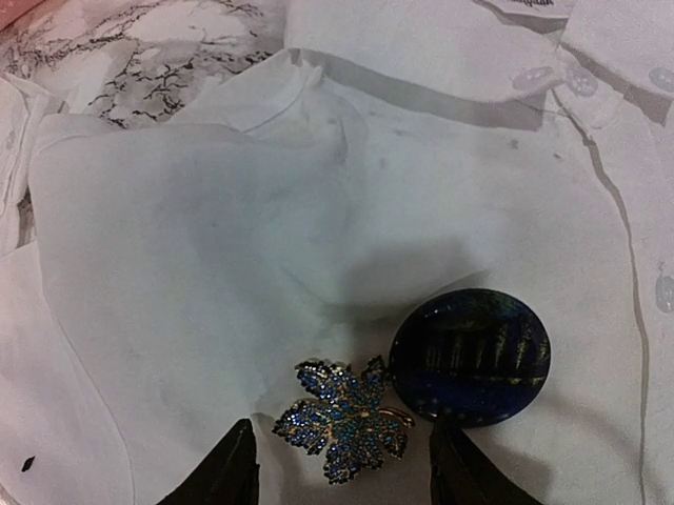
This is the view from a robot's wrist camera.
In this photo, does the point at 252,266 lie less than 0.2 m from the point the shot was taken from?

yes

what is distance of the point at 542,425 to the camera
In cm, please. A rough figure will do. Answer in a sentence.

From the viewpoint of this photo, the point at 542,425 is 8 cm away.

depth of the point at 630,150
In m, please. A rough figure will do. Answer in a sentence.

The point at 630,150 has a depth from the camera of 0.08 m.

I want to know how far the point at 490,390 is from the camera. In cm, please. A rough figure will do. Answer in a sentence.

The z-distance from the camera to the point at 490,390 is 8 cm.

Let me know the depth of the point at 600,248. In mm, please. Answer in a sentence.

The point at 600,248 is at a depth of 85 mm.

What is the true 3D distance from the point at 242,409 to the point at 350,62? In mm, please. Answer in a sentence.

The distance from the point at 242,409 to the point at 350,62 is 113 mm.

